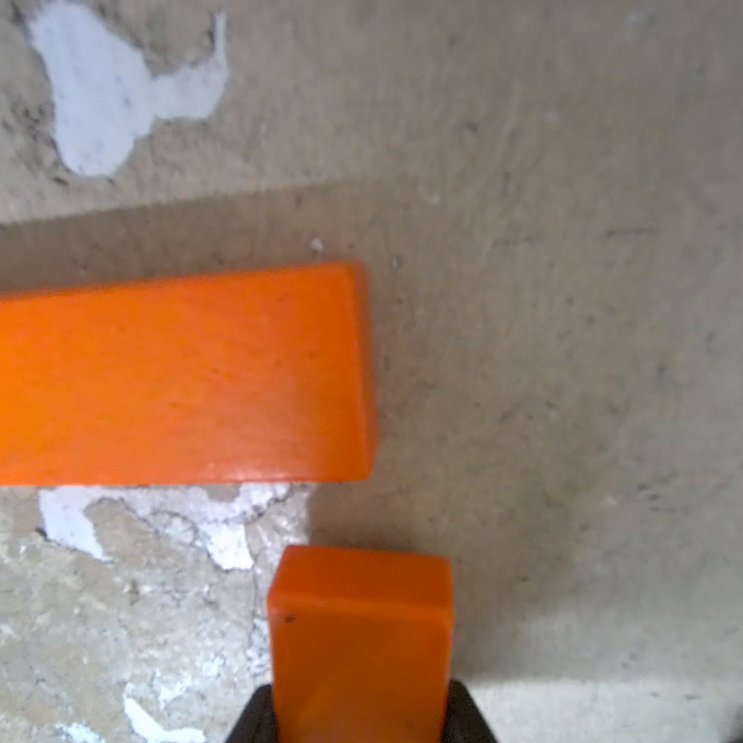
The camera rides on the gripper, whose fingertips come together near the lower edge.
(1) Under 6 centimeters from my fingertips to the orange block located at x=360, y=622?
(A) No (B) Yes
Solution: (B) Yes
